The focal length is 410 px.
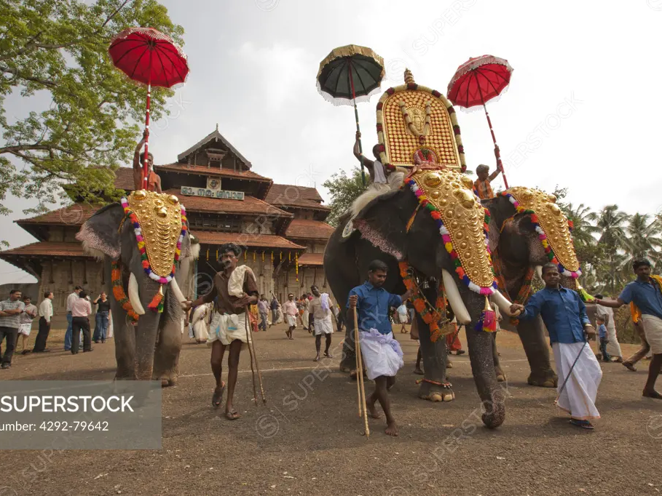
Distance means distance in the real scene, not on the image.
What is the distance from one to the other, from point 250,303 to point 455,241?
2138 millimetres

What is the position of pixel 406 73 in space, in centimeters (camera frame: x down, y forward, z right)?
(-293, 688, 125)

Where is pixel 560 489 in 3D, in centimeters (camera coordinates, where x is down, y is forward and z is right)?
(145, 248, 137)

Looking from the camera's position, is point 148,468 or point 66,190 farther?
point 66,190

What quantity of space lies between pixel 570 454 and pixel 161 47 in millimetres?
7605

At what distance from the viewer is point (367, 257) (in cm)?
536

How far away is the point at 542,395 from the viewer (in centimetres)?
482

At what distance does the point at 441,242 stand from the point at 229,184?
20.1 metres

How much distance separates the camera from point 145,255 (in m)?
4.61

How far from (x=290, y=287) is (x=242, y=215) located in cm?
496

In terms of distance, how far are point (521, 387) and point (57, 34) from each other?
37.3 feet

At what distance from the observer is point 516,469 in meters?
2.73

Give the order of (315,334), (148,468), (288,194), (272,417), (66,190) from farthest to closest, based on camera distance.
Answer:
(288,194) → (66,190) → (315,334) → (272,417) → (148,468)

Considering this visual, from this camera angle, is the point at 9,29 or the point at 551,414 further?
the point at 9,29

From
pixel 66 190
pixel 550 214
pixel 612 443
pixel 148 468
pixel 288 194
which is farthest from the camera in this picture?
pixel 288 194

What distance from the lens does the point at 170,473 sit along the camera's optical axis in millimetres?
2651

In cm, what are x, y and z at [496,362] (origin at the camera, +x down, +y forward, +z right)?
(156, 560, 224)

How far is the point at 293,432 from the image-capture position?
3.47 m

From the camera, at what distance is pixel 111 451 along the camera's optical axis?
3046 mm

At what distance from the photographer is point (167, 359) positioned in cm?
534

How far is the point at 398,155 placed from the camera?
6281mm

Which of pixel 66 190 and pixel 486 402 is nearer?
pixel 486 402

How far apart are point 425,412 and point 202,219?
18164 millimetres
